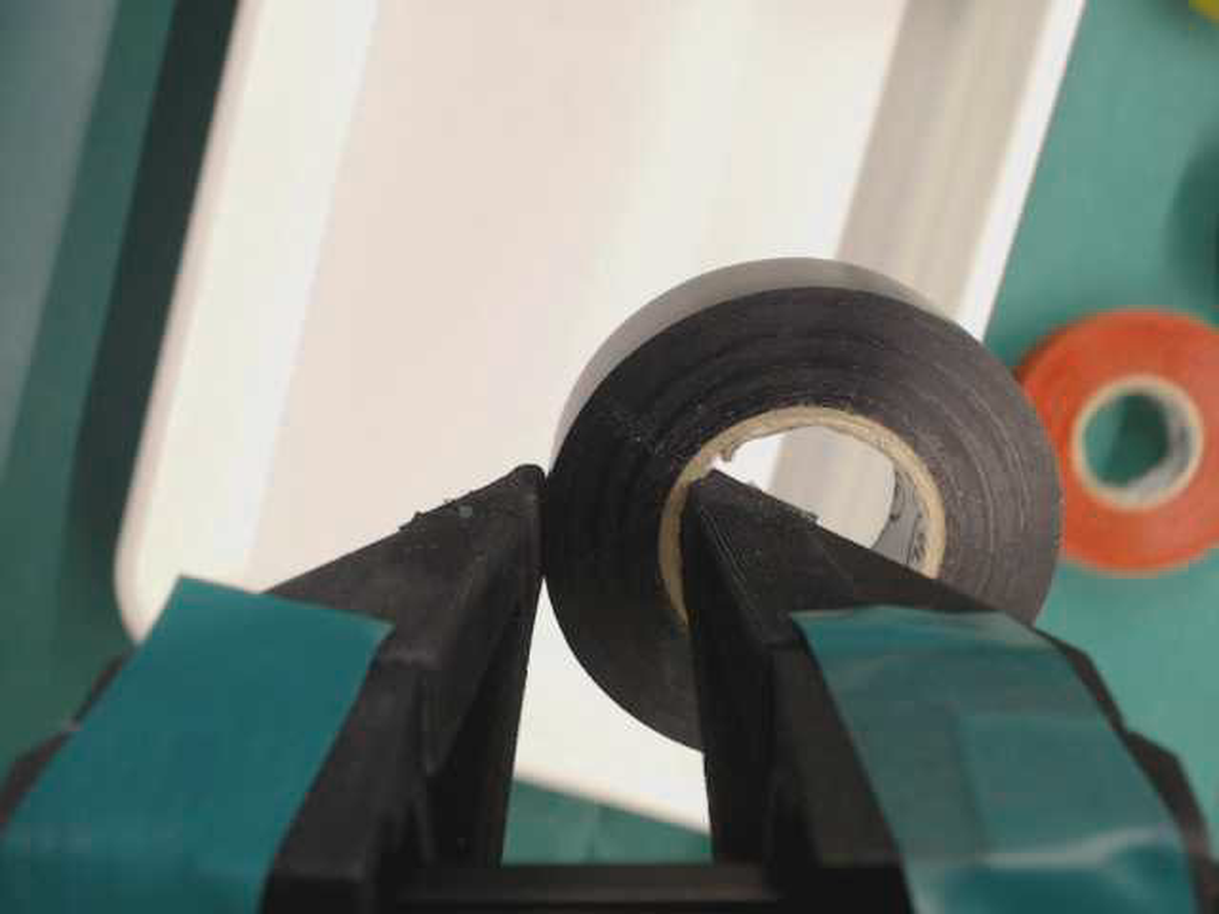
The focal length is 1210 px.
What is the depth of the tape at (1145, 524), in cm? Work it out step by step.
Actual span ≈ 7.6 cm
Edges: (1118, 313), (1118, 572)
Apparent span = 572 - 313 = 259 px
Distance from the camera = focal length * actual span / apparent span = 1210 * 7.6 / 259 = 35.5 cm
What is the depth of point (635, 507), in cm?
14.7
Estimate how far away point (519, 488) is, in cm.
15.1
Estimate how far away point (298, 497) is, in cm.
38.2
